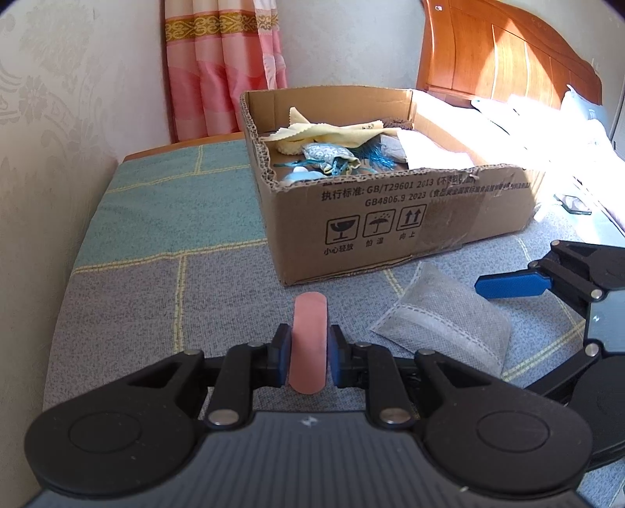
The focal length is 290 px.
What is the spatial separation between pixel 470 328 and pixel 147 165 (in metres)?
0.38

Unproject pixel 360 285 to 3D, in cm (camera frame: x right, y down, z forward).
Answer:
(3.5, 1.6, 19.4)

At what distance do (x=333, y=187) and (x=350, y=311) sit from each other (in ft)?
0.26

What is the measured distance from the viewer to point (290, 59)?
92.7 centimetres

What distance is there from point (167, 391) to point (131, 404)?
0.035ft

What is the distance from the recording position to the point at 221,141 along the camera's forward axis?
355 mm

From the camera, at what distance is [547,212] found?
0.27 metres

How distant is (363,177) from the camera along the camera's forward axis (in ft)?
0.47

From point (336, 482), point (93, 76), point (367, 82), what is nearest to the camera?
point (336, 482)

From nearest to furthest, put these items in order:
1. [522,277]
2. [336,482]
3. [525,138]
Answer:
[336,482]
[522,277]
[525,138]

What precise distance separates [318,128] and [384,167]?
75 mm

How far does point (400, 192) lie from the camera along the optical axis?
0.16m

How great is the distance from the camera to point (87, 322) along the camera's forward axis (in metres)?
0.16

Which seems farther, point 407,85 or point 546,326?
point 407,85

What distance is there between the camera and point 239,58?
0.57 meters

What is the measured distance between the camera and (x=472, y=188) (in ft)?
0.56

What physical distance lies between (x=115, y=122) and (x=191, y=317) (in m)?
0.35

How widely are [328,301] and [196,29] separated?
703 mm

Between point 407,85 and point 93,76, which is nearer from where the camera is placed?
point 93,76

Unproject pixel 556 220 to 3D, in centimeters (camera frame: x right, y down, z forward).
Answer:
(30.3, -5.0, 25.7)

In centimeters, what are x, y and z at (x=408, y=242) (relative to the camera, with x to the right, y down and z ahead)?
(6.8, -1.3, 19.3)

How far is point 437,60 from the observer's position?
0.84m
